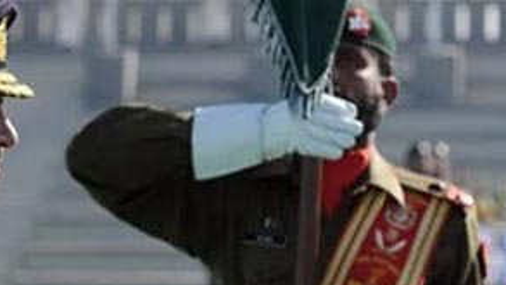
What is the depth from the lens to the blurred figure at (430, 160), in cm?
2568.0
